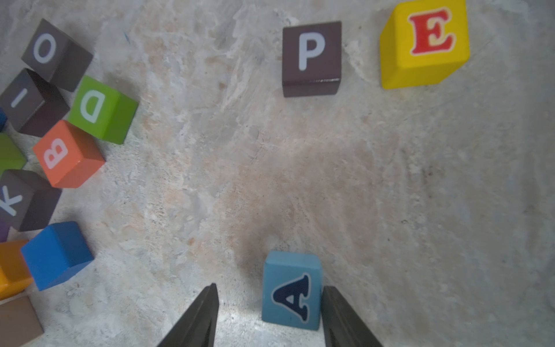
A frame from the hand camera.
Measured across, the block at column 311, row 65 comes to 0.030 m.
